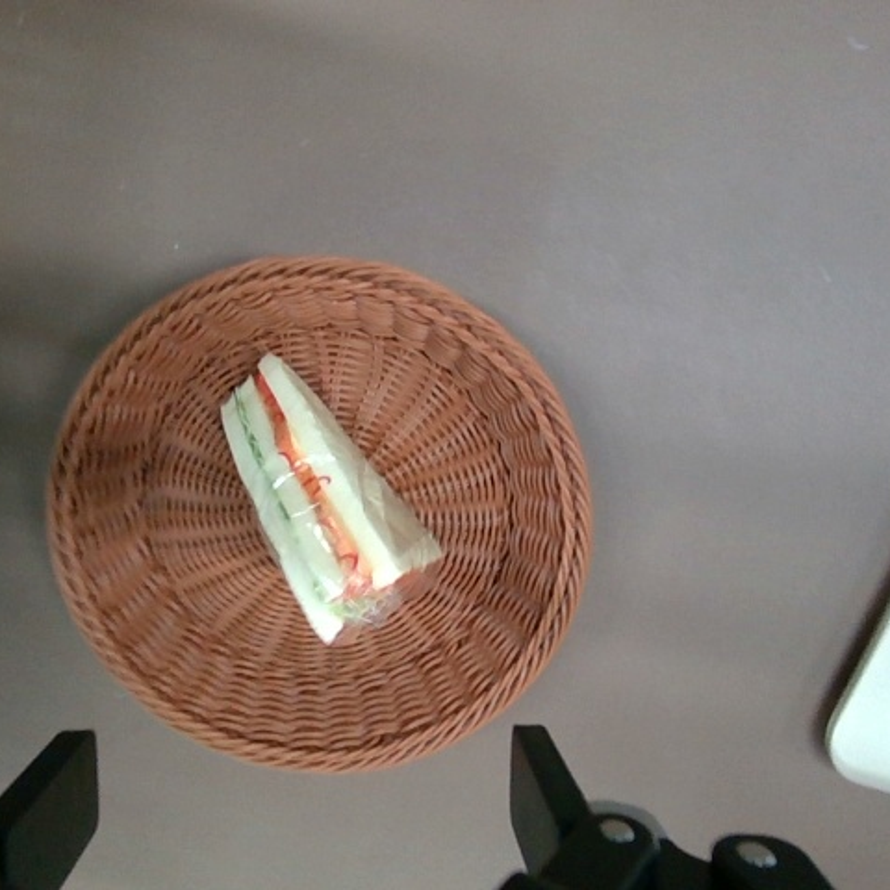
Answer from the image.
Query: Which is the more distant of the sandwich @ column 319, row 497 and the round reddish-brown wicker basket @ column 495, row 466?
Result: The round reddish-brown wicker basket
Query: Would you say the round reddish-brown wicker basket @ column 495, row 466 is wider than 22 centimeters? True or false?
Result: True
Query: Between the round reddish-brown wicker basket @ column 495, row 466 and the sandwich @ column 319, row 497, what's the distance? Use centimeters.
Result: 12.9 centimeters
